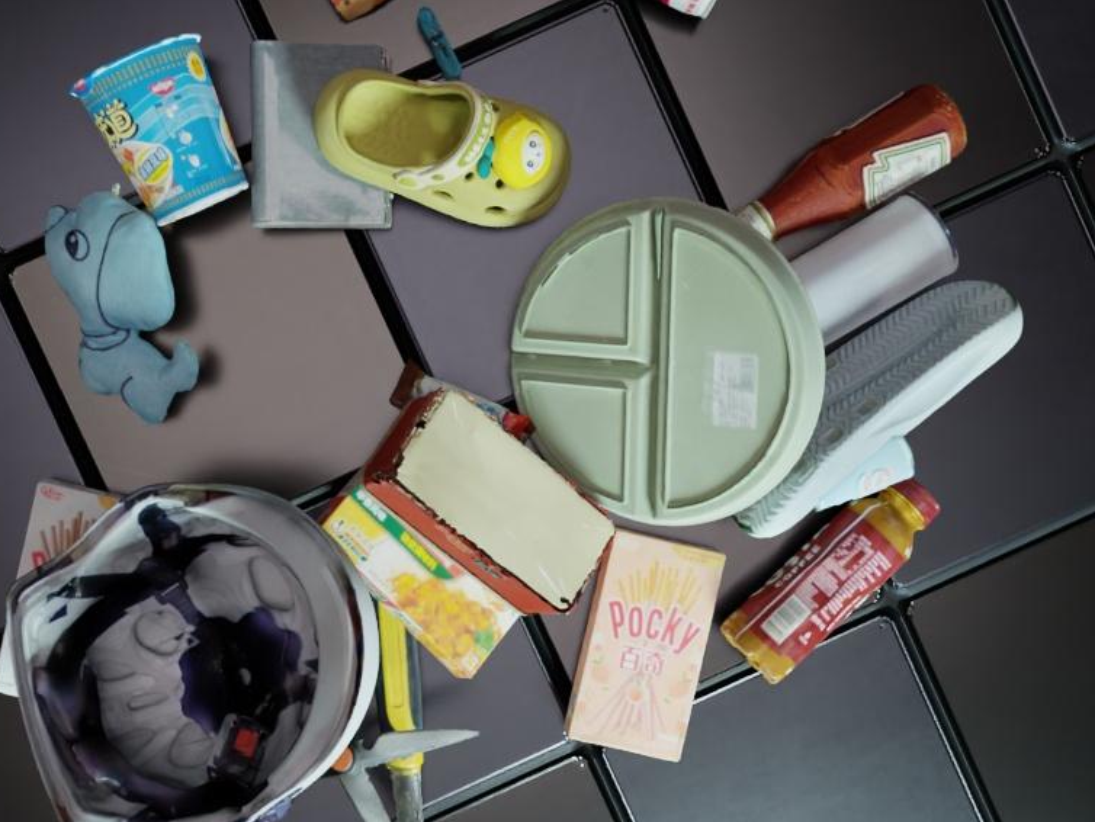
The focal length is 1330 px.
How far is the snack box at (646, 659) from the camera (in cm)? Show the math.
Edge pixels: (667, 540), (618, 750)
Real size: about 15.8 cm
Apparent size = sqrt((667 - 618)^2 + (750 - 540)^2) = 216 px
Distance = focal length * real size / apparent size = 1330 * 15.8 / 216 = 97.3 cm
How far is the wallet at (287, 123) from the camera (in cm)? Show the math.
Edge pixels: (320, 43), (320, 228)
Real size: about 13.3 cm
Apparent size = 228 - 43 = 185 px
Distance = focal length * real size / apparent size = 1330 * 13.3 / 185 = 95.6 cm
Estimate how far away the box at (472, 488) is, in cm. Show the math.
Edge pixels: (392, 425), (587, 579)
Real size: about 17.1 cm
Apparent size = sqrt((587 - 392)^2 + (579 - 425)^2) = 248 px
Distance = focal length * real size / apparent size = 1330 * 17.1 / 248 = 91.7 cm
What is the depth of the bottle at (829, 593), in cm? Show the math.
Edge pixels: (745, 658), (923, 488)
Real size: about 17.8 cm
Apparent size = sqrt((923 - 745)^2 + (658 - 488)^2) = 246 px
Distance = focal length * real size / apparent size = 1330 * 17.8 / 246 = 96.2 cm
